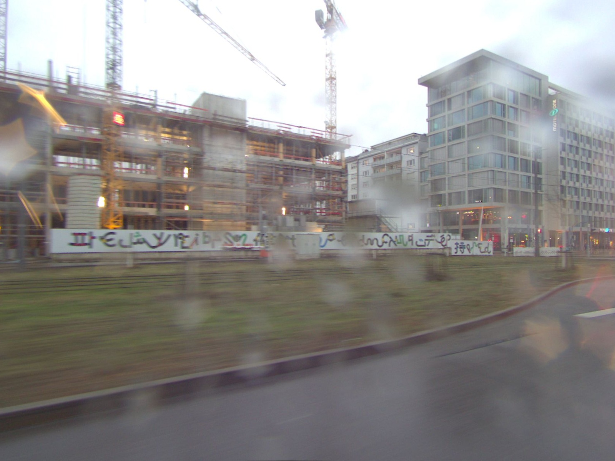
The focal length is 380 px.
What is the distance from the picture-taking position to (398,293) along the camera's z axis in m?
9.61

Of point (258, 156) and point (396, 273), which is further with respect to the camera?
point (258, 156)

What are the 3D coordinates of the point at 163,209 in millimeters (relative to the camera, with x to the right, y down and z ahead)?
(-16764, -2359, 43464)

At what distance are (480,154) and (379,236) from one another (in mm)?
34928

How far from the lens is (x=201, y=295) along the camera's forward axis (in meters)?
9.52

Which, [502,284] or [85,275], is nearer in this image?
[502,284]

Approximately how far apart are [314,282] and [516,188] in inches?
2925

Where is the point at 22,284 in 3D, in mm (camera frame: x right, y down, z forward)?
(-9509, 1732, 12197)

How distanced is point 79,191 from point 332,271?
90.2ft

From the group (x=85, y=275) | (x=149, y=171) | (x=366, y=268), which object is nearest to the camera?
(x=85, y=275)

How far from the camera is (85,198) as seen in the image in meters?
33.7

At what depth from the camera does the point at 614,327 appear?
6669mm

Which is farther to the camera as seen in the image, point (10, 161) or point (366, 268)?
point (10, 161)

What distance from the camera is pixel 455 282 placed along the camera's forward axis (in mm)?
12249

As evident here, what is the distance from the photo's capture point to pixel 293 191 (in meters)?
55.6

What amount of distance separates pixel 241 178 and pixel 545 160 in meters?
66.4

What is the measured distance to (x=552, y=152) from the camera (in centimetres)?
7990

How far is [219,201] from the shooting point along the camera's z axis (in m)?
47.1

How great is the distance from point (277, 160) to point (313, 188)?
697 centimetres

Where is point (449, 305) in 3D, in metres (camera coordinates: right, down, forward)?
(2.79, 1.43, 7.56)

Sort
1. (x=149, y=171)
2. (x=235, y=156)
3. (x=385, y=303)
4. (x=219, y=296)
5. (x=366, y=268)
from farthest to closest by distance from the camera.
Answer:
(x=235, y=156) → (x=149, y=171) → (x=366, y=268) → (x=219, y=296) → (x=385, y=303)

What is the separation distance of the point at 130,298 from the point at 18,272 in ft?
41.1

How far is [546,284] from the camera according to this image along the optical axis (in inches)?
435
